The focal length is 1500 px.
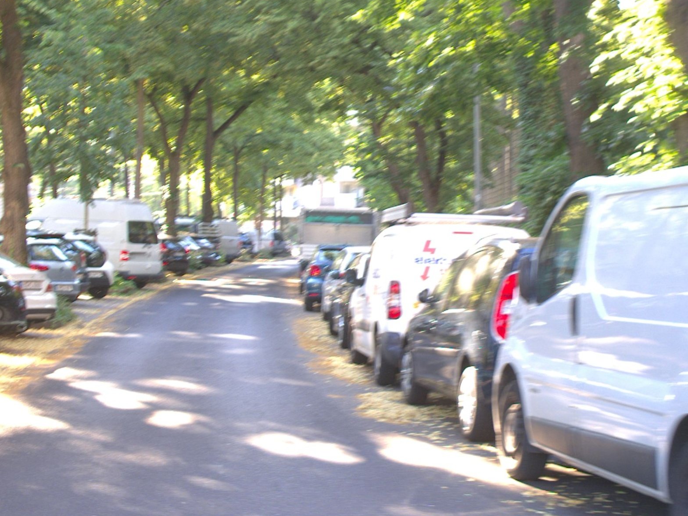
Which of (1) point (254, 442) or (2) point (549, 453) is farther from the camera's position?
(1) point (254, 442)

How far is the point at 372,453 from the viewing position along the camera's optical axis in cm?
1136

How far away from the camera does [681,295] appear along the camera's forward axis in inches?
285

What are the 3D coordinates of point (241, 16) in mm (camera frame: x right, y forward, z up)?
(-3104, 45785, 7303)

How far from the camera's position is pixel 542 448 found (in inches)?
372

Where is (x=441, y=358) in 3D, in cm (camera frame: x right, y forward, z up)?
(86, 1325, -88)

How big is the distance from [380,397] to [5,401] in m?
3.85

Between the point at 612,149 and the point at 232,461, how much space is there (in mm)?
14802

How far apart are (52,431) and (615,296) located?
6208mm

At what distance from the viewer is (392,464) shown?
1100cm

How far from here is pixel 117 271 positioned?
35489mm

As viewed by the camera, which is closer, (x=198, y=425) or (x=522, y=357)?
(x=522, y=357)

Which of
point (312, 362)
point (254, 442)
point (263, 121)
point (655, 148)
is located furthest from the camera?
point (263, 121)

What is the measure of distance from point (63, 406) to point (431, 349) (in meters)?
3.70

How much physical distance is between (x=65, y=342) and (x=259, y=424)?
11489mm

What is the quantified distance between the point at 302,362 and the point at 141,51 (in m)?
29.0

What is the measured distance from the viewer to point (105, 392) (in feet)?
52.8

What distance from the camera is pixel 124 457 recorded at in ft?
36.6

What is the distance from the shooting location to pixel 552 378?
9183mm

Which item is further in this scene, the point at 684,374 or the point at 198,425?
the point at 198,425

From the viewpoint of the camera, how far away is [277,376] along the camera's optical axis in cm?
1783

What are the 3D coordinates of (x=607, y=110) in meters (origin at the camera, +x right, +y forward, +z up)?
(4.34, 24.84, 2.42)

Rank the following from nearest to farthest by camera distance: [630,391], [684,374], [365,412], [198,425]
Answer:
[684,374], [630,391], [198,425], [365,412]
